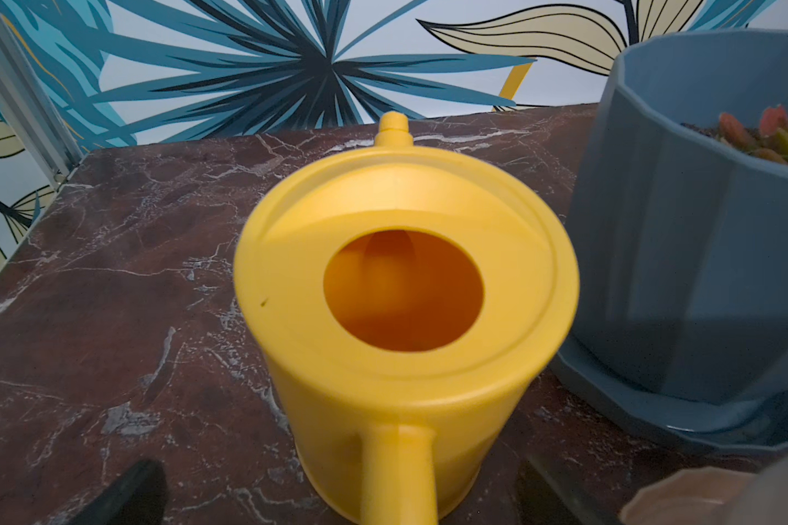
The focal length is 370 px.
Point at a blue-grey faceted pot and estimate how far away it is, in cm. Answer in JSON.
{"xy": [728, 253], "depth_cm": 12.0}
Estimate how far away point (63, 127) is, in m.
0.411
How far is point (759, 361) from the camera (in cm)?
13.9
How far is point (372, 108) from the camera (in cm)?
42.2
